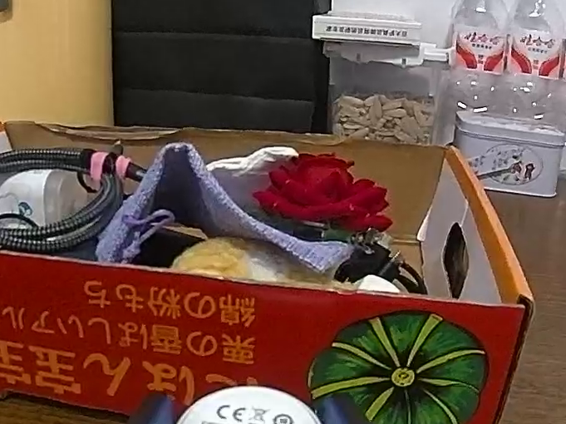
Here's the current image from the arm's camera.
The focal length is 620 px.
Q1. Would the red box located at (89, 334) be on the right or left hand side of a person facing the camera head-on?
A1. right

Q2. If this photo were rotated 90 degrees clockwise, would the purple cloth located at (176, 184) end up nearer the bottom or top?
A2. top

